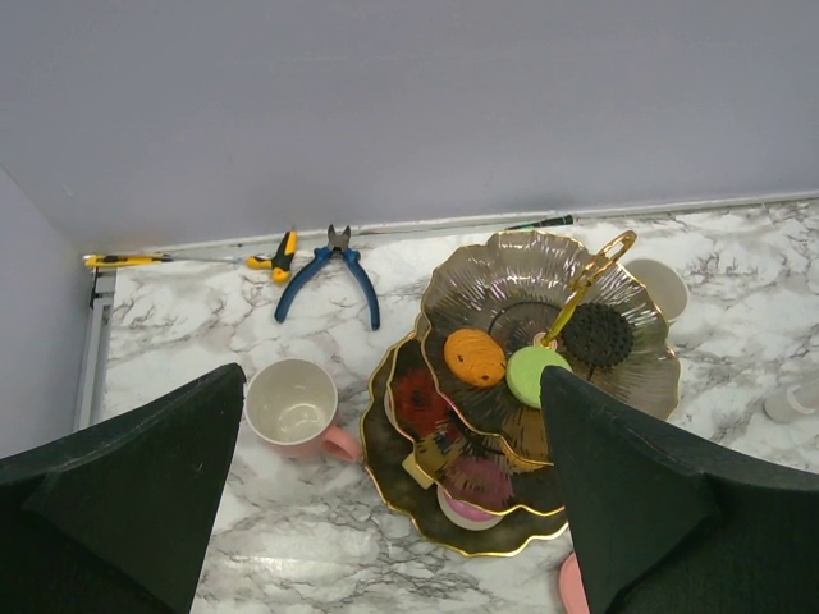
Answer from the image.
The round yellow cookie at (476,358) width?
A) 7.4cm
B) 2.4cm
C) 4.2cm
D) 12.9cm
C)
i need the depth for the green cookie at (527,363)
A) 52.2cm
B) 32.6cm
B)
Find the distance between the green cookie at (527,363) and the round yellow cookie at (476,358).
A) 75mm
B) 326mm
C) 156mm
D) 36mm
D)
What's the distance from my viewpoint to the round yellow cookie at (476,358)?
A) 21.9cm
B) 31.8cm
B)
